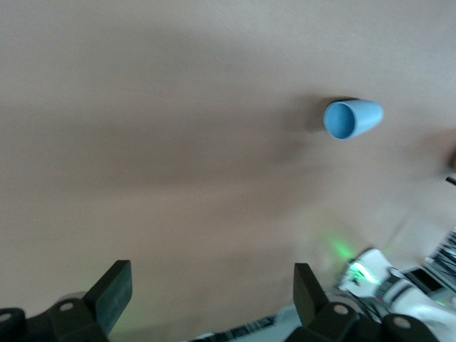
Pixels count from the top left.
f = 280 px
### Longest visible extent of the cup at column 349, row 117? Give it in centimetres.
12.5

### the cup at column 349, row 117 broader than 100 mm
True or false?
False.

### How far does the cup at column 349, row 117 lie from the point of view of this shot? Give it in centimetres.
58.4

